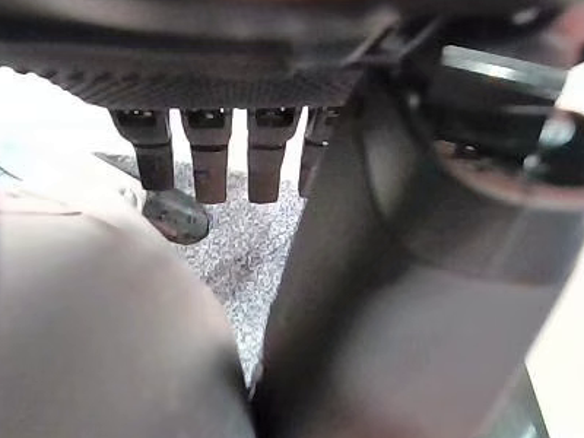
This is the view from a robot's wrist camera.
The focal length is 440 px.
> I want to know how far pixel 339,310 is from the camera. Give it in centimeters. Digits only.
6.9
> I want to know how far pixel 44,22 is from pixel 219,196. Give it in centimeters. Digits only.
10.9
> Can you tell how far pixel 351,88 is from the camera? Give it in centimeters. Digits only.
6.8
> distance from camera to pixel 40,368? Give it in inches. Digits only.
2.6
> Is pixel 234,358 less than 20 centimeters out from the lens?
Yes
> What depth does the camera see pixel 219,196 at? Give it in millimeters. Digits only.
160
